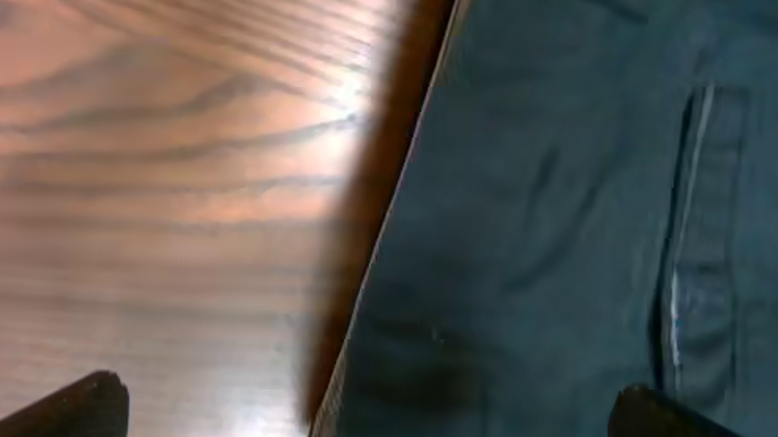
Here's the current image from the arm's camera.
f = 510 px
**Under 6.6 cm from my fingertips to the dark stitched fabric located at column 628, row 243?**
No

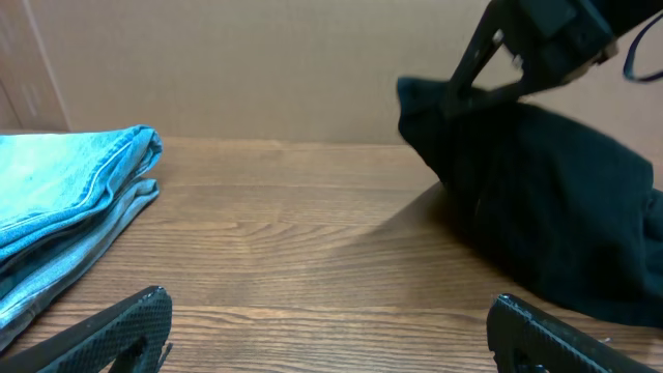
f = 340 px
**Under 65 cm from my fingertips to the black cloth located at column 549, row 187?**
Yes

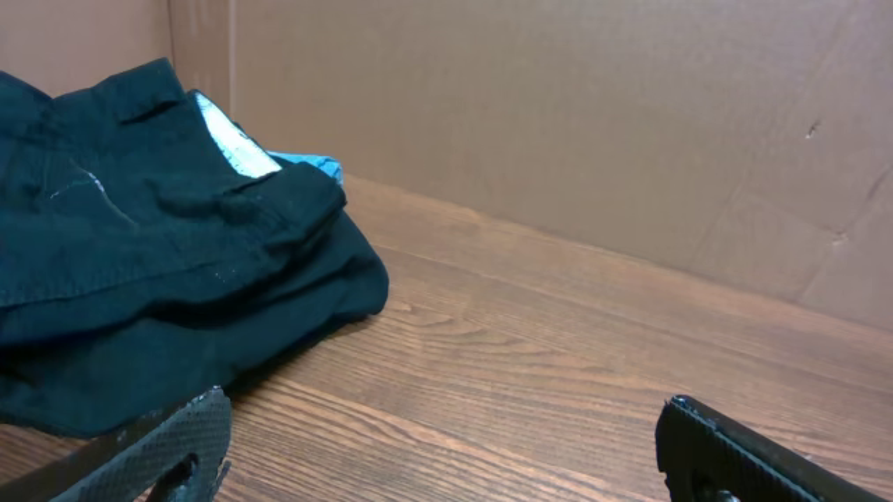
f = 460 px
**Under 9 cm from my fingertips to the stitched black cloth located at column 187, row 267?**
No

